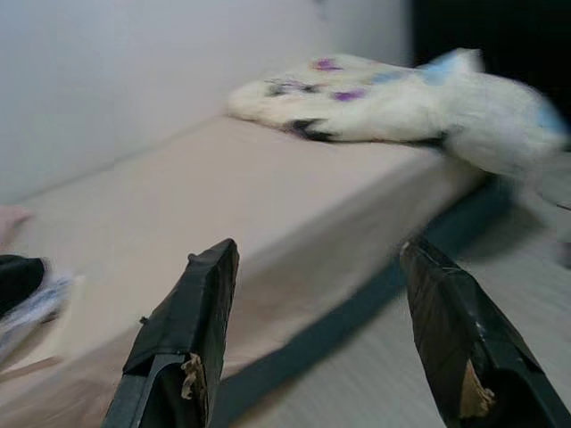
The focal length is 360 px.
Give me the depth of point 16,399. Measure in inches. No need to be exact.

21 in

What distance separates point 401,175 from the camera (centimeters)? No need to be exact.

84 cm

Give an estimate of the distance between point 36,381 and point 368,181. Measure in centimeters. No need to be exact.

70 cm

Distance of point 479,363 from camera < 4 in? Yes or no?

Yes

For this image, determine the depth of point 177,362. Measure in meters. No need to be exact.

0.06 m

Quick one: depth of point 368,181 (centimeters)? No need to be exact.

82 cm

